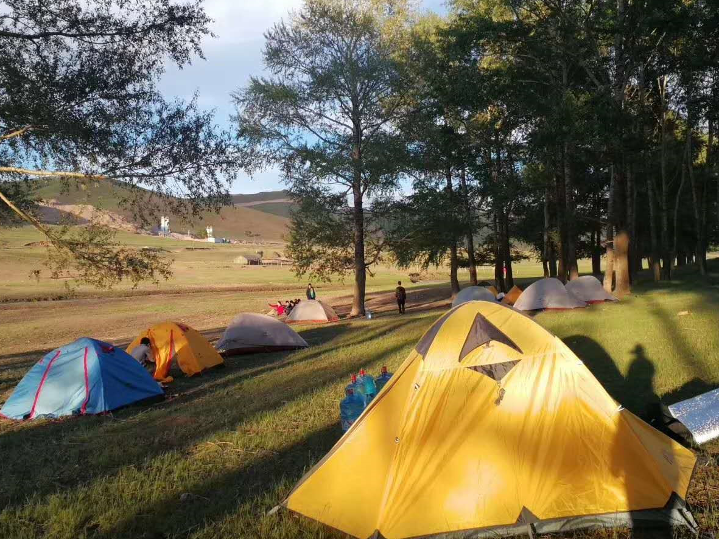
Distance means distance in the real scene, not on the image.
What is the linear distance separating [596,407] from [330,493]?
2.54 meters

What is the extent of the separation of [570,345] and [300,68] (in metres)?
18.2

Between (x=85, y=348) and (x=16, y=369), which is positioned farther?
(x=16, y=369)

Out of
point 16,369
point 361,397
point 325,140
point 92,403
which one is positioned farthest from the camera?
point 325,140

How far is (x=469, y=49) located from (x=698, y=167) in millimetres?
21713

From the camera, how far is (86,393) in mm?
10562

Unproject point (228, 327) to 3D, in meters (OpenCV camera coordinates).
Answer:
(-4.35, 1.92, 18.58)

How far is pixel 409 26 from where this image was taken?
26.3 metres

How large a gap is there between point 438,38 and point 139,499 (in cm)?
2497

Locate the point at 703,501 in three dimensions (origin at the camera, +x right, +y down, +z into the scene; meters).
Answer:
(2.98, 2.01, 4.93)

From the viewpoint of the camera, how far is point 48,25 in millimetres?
12845

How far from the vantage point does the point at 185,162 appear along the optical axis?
43.0 feet

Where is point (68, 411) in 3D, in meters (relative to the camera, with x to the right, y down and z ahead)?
(-5.46, 2.66, 10.47)

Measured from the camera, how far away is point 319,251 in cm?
2665

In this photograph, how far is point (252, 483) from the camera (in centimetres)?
590

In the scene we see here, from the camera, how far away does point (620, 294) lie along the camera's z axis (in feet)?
70.5

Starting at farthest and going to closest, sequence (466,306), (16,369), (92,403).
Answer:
1. (16,369)
2. (92,403)
3. (466,306)

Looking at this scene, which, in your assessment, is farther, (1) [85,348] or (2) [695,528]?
(1) [85,348]

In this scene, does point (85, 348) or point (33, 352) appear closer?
point (85, 348)

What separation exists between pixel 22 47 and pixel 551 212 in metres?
27.0

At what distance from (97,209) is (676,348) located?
1292cm

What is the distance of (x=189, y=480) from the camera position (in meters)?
6.14

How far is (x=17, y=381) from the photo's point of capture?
47.1ft
